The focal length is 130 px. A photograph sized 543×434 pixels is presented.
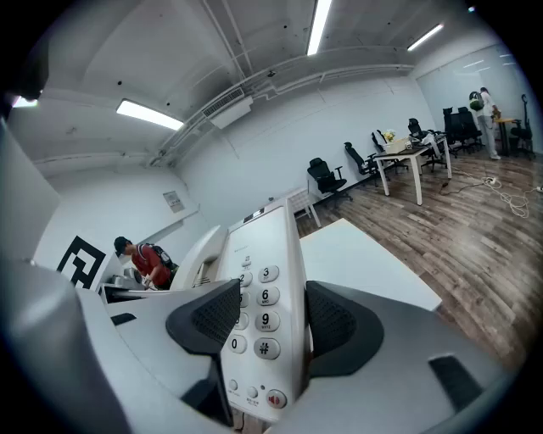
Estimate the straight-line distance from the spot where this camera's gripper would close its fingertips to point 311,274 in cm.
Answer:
44.2

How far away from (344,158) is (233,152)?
2.662 m

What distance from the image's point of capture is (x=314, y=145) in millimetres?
2666

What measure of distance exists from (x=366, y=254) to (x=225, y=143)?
11.145 ft

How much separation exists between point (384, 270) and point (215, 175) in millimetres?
3468

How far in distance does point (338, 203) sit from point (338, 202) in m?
0.101

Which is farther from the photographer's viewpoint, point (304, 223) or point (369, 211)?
point (304, 223)

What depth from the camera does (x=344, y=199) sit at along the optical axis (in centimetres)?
258.5

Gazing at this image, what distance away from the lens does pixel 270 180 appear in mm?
2986

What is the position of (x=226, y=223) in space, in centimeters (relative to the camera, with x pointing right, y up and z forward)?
(-123.2, -18.0, 339.7)

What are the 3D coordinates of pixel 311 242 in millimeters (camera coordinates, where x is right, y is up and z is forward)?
(211, -138, 650)

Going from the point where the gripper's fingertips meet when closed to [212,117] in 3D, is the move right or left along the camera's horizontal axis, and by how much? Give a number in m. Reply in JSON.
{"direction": "left", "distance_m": 1.179}

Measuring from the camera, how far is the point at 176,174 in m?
2.947

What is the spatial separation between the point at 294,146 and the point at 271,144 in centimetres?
53.2

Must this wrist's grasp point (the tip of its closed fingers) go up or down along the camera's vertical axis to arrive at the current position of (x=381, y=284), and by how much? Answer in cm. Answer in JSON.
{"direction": "down", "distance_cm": 15.0}

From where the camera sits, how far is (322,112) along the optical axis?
2.399 meters

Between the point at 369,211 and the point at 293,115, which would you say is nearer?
the point at 369,211

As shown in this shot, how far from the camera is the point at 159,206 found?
7.085 feet

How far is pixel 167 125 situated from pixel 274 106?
7.535 feet

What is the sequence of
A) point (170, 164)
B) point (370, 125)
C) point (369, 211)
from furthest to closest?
point (170, 164)
point (370, 125)
point (369, 211)

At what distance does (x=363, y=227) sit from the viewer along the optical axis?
1548 millimetres

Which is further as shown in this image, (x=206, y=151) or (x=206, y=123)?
(x=206, y=151)

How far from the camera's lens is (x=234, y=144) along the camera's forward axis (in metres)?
2.776

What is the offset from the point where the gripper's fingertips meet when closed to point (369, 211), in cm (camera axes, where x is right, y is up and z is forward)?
(156.5, 13.8, 164.4)

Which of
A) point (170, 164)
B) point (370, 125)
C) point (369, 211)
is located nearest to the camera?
point (369, 211)

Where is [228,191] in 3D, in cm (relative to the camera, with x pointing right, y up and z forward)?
(-109.9, 63.3, 313.0)

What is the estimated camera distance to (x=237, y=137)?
2723 mm
